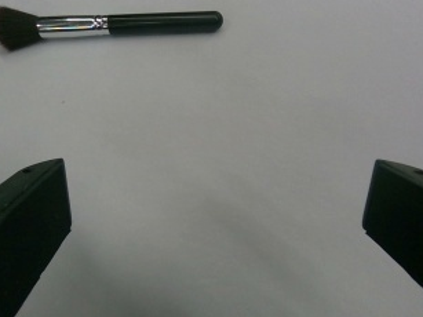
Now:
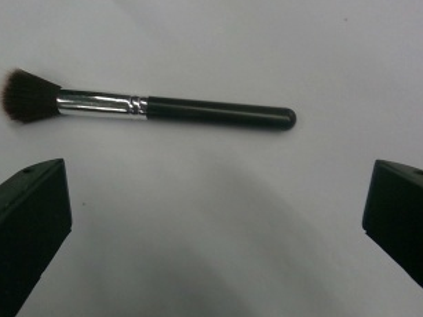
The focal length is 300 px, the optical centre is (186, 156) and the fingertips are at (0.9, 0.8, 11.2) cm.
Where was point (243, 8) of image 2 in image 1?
out of view
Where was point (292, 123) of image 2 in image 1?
[220, 22]
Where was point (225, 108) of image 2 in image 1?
[167, 15]
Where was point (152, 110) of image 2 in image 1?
[113, 24]
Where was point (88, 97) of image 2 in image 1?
[61, 19]
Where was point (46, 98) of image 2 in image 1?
[28, 28]
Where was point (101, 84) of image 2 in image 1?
[69, 8]
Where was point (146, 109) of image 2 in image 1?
[108, 24]
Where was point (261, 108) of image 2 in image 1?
[194, 12]
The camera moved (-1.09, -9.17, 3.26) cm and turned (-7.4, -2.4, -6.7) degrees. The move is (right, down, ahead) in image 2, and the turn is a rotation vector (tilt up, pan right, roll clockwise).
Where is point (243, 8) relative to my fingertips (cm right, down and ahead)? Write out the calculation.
Match in image 1: out of view, so can't triangulate
Depth by eye ≈ 16.5 cm
Right of the camera = (x − centre x) × depth / focal length = (243 − 186) × 16.5 / 300 = 3.1 cm
Down from the camera = (y − centre y) × depth / focal length = (8 − 156) × 16.5 / 300 = -8.1 cm
From the fingertips = (right, down, depth) − fingertips = (3.1, -8.1, 16.5) − (0.9, 0.8, 11.2) = (2.2, -8.9, 5.3) cm
Between the fingers? no
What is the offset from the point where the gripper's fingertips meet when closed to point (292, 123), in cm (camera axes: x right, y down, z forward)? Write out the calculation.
Match in image 1: (220, 22)
Lens distortion: small
With the camera's turn undone = (220, 22) rotated by (7.4, 2.4, 6.7) degrees = (255, -23)
Parallax in y = -23 − 123 = -146 px
Pixels from centre = -23 − 156 = -179 px
Depth = (focal length × move down − pixels from centre × move ahead) / parallax = (300 × (-9.17) − (-179) × 3.26) / (-146) = (-2751 − (-583.54)) / (-146) = -2167.46 / (-146) = 14.8 cm
Right of the camera = (x − centre x) × depth / focal length = (292 − 186) × 14.8 / 300 = 5.2 cm
Down from the camera = (y − centre y) × depth / focal length = (123 − 156) × 14.8 / 300 = -1.6 cm
From the fingertips = (right, down, depth) − fingertips = (5.2, -1.6, 14.8) − (0.9, 0.8, 11.2) = (4.3, -2.4, 3.6) cm
Between the fingers? no
